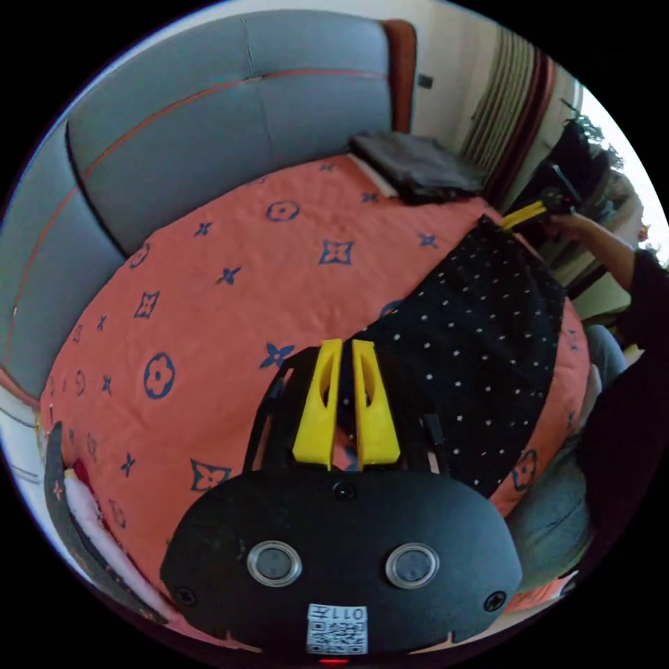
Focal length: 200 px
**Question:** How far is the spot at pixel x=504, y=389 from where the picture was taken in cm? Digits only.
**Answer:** 19.0

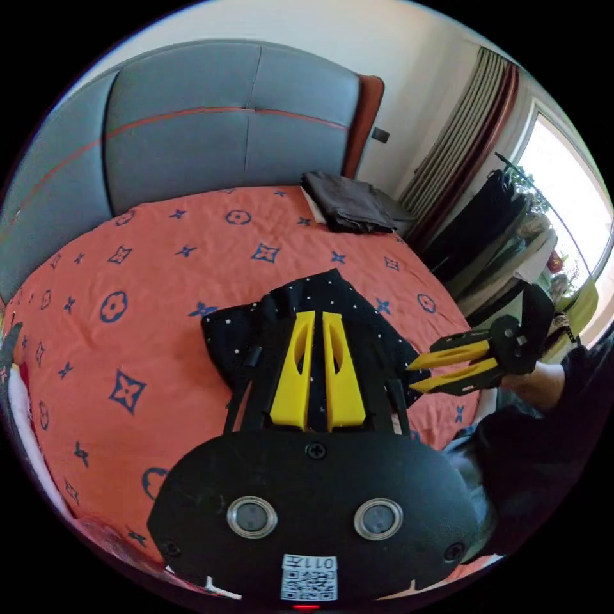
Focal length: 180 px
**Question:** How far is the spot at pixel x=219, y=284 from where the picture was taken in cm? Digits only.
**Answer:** 32.0

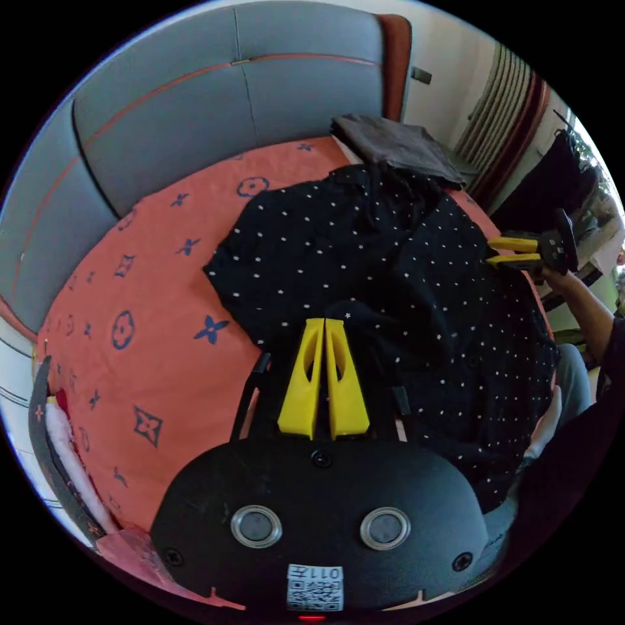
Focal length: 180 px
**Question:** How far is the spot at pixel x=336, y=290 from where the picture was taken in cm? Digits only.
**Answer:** 22.7

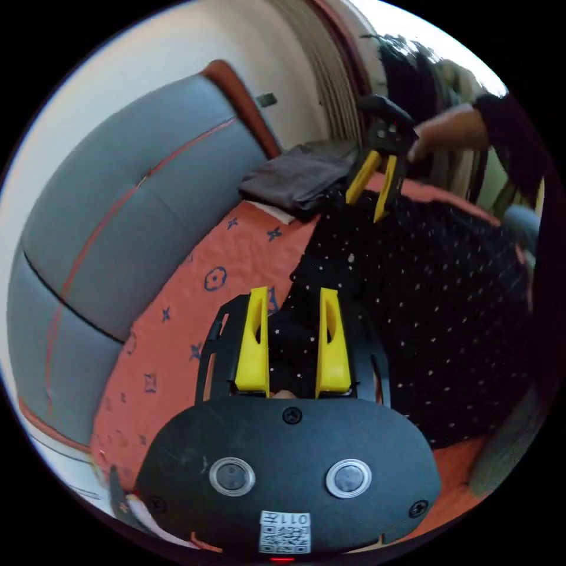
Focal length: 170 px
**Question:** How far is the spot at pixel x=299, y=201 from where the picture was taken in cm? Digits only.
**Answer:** 35.7

